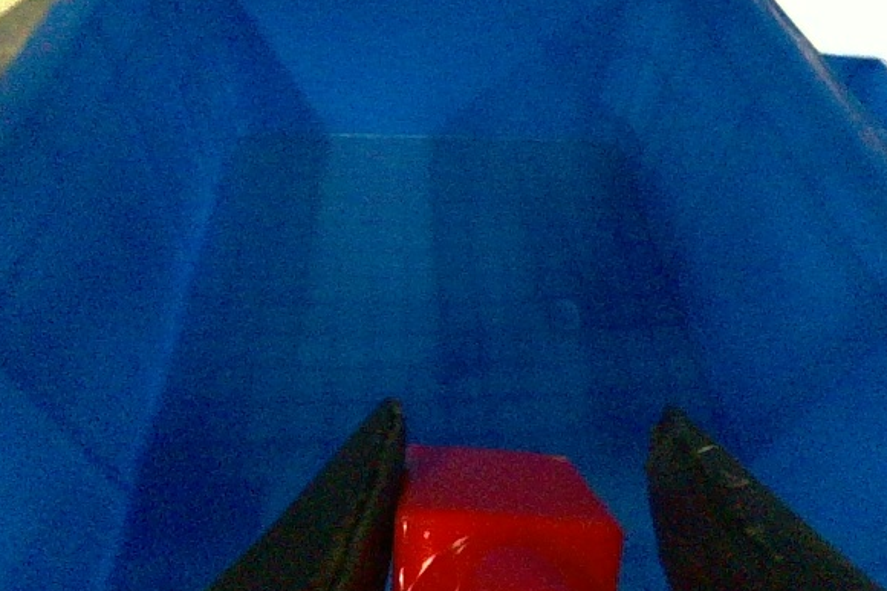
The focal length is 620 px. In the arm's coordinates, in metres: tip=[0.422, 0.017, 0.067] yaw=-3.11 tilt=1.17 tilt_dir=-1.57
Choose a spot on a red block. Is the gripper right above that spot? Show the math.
Red block: pixel (496, 547)
Where the gripper would land: (520, 433)
Error right in the picture ~ -0.007 m
Error up in the picture ~ -0.022 m
Picture right, in the arm's axes = (cos(yaw), sin(yaw)) = (cos(-3.11), sin(-3.11)) = (-1.000, -0.032)
Picture up, in the arm's axes = (-sin(yaw), cos(yaw)) = (0.032, -1.000)
Move = error right * picture right + error up * picture up = -0.007 * (-1.000, -0.032) + (-0.022) * (0.032, -1.000) = (0.006, 0.022) m
Target = tip + move = (0.422, 0.017) + (0.006, 0.022) = (0.428, 0.039) m
Distance to move = sqrt(0.006**2 + 0.022**2) = 0.023 m
Lined up (within 0.02 m)? 0.023 >= 0.02, so no
